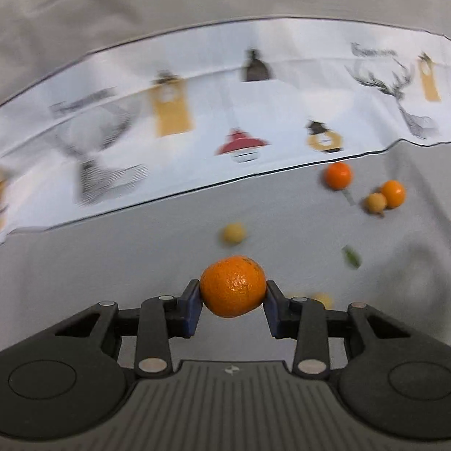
- Sorting the orange tangerine @ (233, 285) and the tan round fruit @ (375, 202) by pixel row counted from the top, smallest first, which ends up first in the list: the tan round fruit @ (375, 202) or the orange tangerine @ (233, 285)?
- The tan round fruit.
- To centre the tan round fruit @ (375, 202), which direction would be productive to pan, right or left?
- Right.
- With col = int(2 * x / width), which index would the tan round fruit @ (375, 202) get, column 1 or column 0?
- Column 1.
- With image x growing to the right, if the target is the green leaf and the gripper is at the orange tangerine @ (233, 285), is the error (target x minus gripper x) negative or positive?
- Positive.
- Suppose we store range-from-camera for the green leaf and the orange tangerine @ (233, 285). Which gets the minimum of the two ranges, the orange tangerine @ (233, 285) or the green leaf?
- The orange tangerine.
- If a strip of tape covers one side edge of the picture far enough to hide the orange tangerine @ (233, 285) but not the green leaf, which edge is it on: right or left?
- Left.
